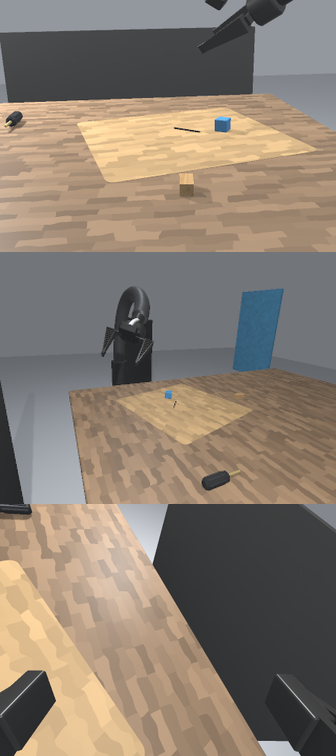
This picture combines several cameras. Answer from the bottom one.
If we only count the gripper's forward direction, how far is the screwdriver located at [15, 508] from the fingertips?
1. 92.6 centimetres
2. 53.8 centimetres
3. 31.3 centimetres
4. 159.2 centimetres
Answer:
3.
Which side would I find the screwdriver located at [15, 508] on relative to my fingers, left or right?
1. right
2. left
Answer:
2.
